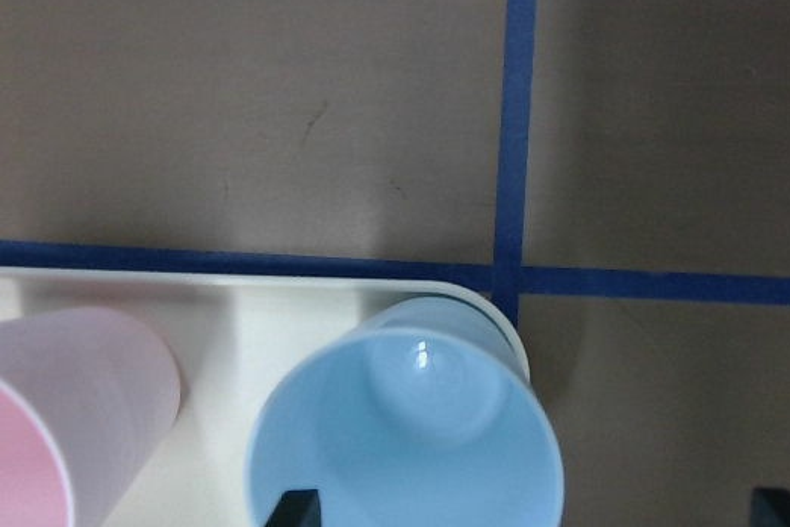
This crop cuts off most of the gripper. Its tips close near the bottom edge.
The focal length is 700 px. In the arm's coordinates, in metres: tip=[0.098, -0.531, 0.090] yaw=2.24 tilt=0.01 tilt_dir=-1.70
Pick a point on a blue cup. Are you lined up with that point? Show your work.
Blue cup: pixel (409, 474)
Going straight down, the gripper lands at: (539, 477)
Error right in the picture ≈ -0.041 m
Error up in the picture ≈ -0.024 m
Picture right, in the arm's axes = (cos(yaw), sin(yaw)) = (cos(2.24), sin(2.24)) = (-0.620, 0.784)
Picture up, in the arm's axes = (-sin(yaw), cos(yaw)) = (-0.784, -0.620)
Move = error right * picture right + error up * picture up = -0.041 * (-0.620, 0.784) + (-0.024) * (-0.784, -0.620) = (0.044, -0.017) m
Target = tip + move = (0.098, -0.531) + (0.044, -0.017) = (0.142, -0.548) m
Length of the move = sqrt(0.044^2 + (-0.017)^2) = 0.047 m
Lined up (within 0.02 m)? 0.047 >= 0.02, so no
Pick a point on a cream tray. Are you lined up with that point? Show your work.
Cream tray: pixel (244, 315)
Going straight down, the gripper lands at: (539, 477)
Error right in the picture ≈ -0.100 m
Error up in the picture ≈ 0.028 m
Picture right, in the arm's axes = (cos(yaw), sin(yaw)) = (cos(2.24), sin(2.24)) = (-0.620, 0.784)
Picture up, in the arm's axes = (-sin(yaw), cos(yaw)) = (-0.784, -0.620)
Move = error right * picture right + error up * picture up = -0.100 * (-0.620, 0.784) + 0.028 * (-0.784, -0.620) = (0.040, -0.096) m
Target = tip + move = (0.098, -0.531) + (0.040, -0.096) = (0.138, -0.627) m
Length of the move = sqrt(0.040^2 + (-0.096)^2) = 0.104 m
Lined up (within 0.02 m)? 0.104 >= 0.02, so no
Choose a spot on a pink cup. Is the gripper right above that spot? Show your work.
Pink cup: pixel (68, 417)
Going straight down, the gripper lands at: (539, 477)
Error right in the picture ≈ -0.119 m
Error up in the picture ≈ 0.016 m
Picture right, in the arm's axes = (cos(yaw), sin(yaw)) = (cos(2.24), sin(2.24)) = (-0.620, 0.784)
Picture up, in the arm's axes = (-sin(yaw), cos(yaw)) = (-0.784, -0.620)
Move = error right * picture right + error up * picture up = -0.119 * (-0.620, 0.784) + 0.016 * (-0.784, -0.620) = (0.061, -0.103) m
Target = tip + move = (0.098, -0.531) + (0.061, -0.103) = (0.159, -0.634) m
Length of the move = sqrt(0.061^2 + (-0.103)^2) = 0.120 m
Lined up (within 0.02 m)? 0.120 >= 0.02, so no
